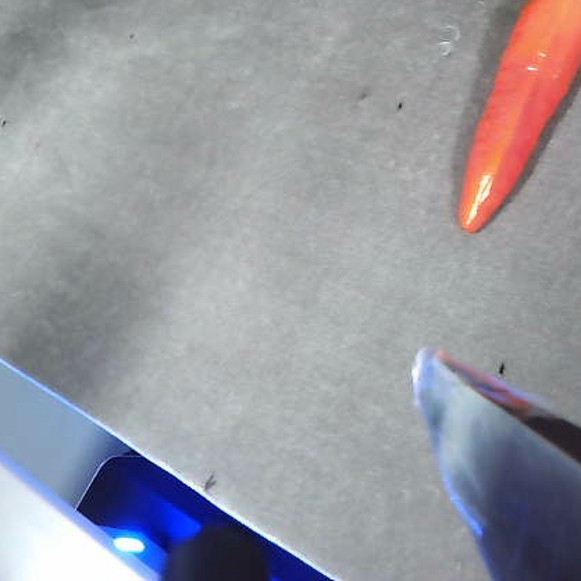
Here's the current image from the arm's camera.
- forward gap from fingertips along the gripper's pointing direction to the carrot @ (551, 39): 22.9 centimeters
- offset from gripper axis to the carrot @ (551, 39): right: 18.1 centimeters; up: 5.4 centimeters
